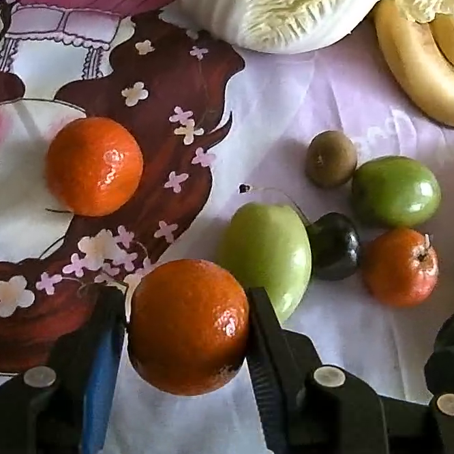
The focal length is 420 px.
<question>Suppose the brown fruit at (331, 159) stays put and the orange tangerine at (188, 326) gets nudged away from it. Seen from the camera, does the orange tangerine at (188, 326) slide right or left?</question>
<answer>left</answer>
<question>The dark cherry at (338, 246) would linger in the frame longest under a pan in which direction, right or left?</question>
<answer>right</answer>
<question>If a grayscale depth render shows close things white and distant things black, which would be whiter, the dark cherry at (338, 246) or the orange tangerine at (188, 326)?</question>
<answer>the orange tangerine</answer>
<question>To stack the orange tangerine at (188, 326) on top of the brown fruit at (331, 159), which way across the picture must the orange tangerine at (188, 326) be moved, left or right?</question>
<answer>right</answer>
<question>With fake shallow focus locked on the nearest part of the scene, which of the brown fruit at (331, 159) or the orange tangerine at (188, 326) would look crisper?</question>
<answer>the orange tangerine</answer>
